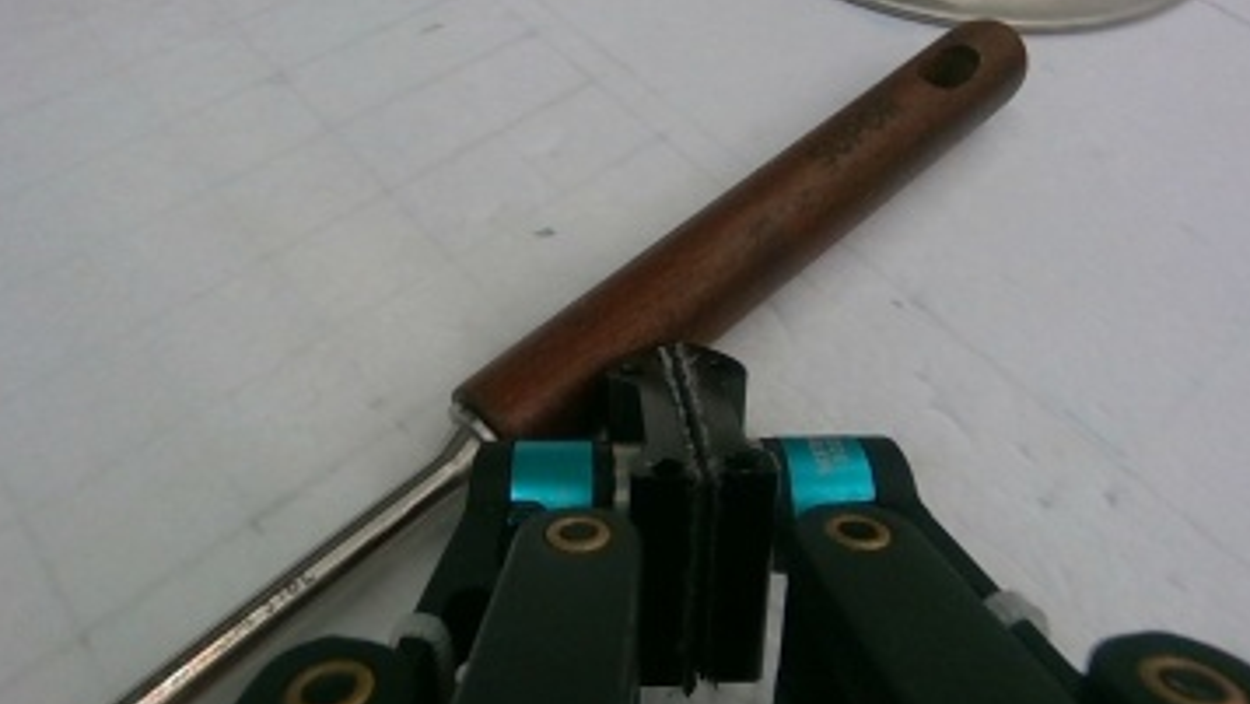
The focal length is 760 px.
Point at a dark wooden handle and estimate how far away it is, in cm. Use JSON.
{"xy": [677, 295], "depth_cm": 10.7}
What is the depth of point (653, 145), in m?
0.141
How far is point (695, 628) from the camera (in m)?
0.077
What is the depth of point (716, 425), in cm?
7.9
